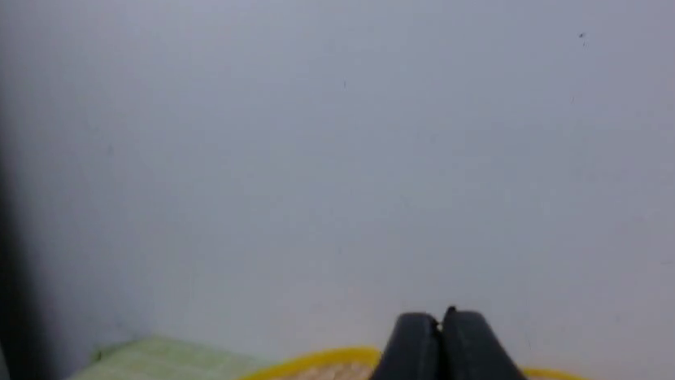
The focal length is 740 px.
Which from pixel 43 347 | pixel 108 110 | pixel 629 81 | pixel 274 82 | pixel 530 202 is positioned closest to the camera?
pixel 629 81

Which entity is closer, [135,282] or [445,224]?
[445,224]

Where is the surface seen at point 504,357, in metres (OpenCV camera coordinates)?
(0.022, 0.022, 0.095)

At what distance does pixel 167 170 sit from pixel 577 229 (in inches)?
21.31

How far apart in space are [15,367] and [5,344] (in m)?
0.045

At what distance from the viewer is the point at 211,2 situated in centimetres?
83.9

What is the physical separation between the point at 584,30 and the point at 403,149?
0.226 metres

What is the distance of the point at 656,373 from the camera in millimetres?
675

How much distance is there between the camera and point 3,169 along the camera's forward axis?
1205 millimetres

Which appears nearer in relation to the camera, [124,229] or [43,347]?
[124,229]

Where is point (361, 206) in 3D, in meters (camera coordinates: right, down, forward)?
(0.027, 0.018, 0.816)

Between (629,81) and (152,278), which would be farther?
(152,278)

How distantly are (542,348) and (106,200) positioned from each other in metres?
0.643

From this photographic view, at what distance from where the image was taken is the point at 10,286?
4.334ft

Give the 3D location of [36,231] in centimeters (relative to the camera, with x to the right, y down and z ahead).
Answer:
(-46.5, 6.4, 121.1)

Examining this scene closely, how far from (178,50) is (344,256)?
313 millimetres

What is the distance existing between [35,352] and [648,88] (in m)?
1.144

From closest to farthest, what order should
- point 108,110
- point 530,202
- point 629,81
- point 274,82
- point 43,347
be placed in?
1. point 629,81
2. point 530,202
3. point 274,82
4. point 108,110
5. point 43,347

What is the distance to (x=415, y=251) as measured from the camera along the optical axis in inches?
31.29

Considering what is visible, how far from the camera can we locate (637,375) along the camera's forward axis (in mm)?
688

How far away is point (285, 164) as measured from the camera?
86.0cm

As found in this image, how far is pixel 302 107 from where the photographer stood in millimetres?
815

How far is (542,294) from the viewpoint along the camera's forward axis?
2.361 ft
